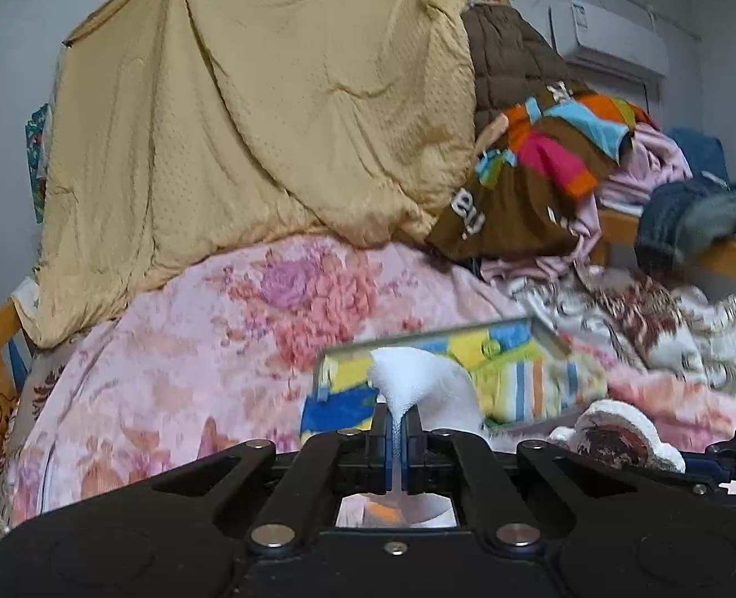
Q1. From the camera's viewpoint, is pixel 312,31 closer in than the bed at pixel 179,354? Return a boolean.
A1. false

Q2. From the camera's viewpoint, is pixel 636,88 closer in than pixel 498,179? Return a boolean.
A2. false

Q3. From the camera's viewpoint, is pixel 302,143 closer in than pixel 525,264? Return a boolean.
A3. false

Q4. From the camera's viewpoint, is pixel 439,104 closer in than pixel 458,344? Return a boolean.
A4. false

